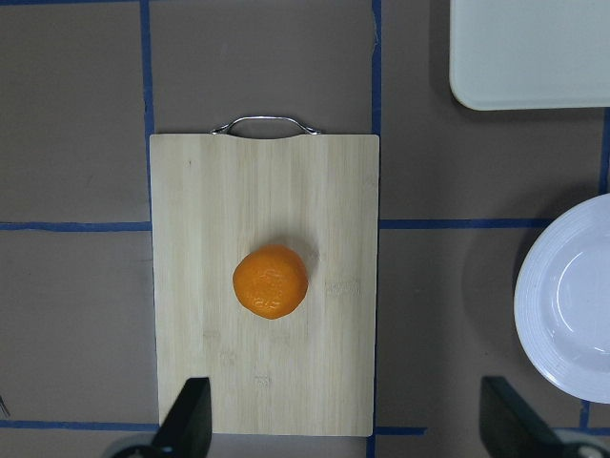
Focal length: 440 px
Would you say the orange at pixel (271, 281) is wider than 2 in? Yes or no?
Yes.
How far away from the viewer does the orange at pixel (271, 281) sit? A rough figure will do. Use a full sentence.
Relative to the camera, the orange at pixel (271, 281) sits at a depth of 41 cm.
